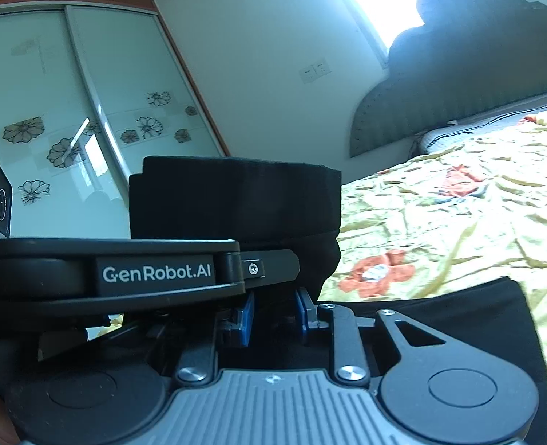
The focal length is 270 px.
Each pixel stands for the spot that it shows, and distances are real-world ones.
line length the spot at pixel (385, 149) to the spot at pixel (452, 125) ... 0.41 metres
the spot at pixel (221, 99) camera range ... 1.65 metres
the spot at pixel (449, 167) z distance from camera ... 0.52 metres
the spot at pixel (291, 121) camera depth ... 1.54 metres
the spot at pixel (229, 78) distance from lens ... 1.57 metres
